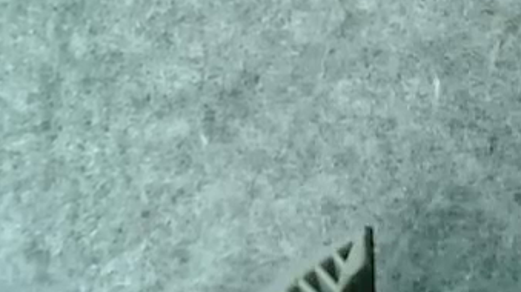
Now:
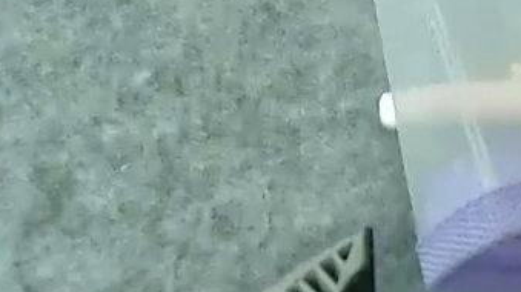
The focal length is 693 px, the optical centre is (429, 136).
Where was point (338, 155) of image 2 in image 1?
out of view
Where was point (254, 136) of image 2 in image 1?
out of view
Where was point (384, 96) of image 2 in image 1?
out of view
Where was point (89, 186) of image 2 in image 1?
out of view
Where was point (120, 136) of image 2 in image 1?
out of view
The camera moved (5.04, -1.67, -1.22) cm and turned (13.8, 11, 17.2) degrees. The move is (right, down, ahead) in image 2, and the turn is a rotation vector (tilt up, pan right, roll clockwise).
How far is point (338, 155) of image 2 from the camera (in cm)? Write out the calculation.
In image 1: out of view, so can't triangulate
Depth by eye ≈ 19.9 cm
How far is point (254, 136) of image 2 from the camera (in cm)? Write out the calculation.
In image 1: out of view, so can't triangulate
Depth by eye ≈ 20.1 cm
